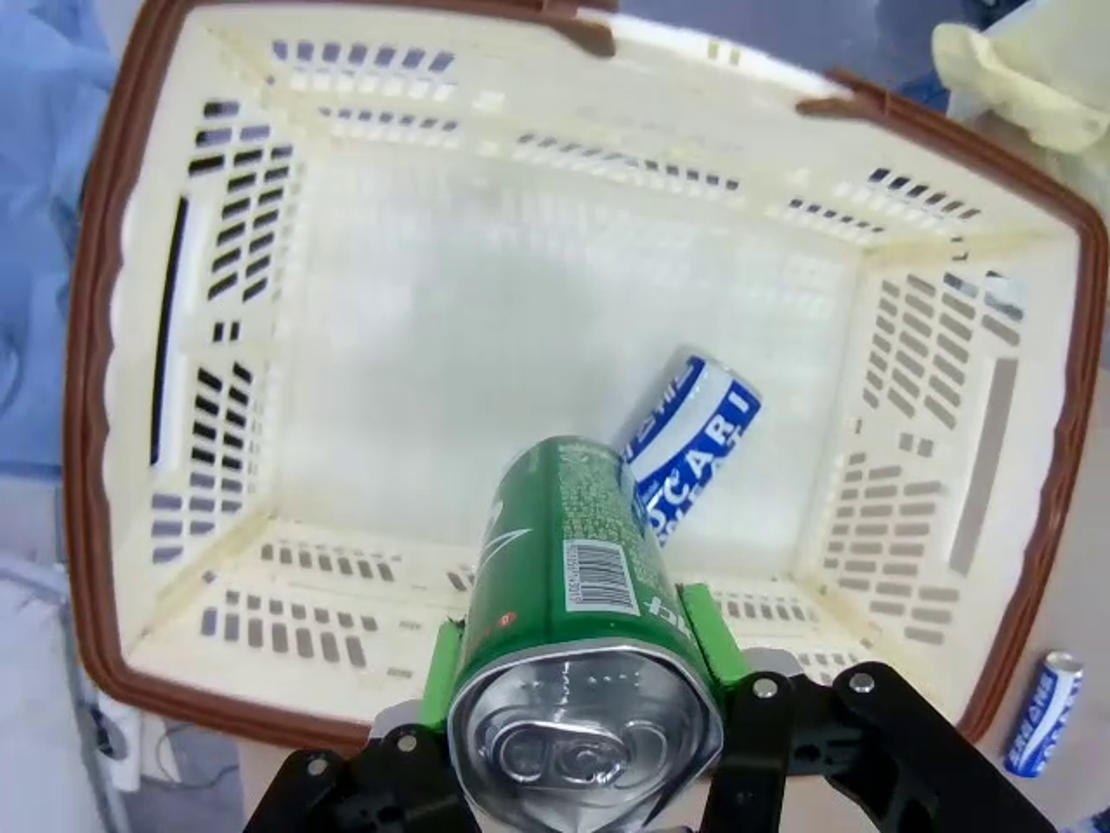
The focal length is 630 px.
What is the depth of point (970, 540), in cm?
27.0
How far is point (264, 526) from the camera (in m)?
0.346
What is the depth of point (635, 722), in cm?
9.9
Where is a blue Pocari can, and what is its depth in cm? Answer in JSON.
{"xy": [694, 443], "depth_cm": 36.2}
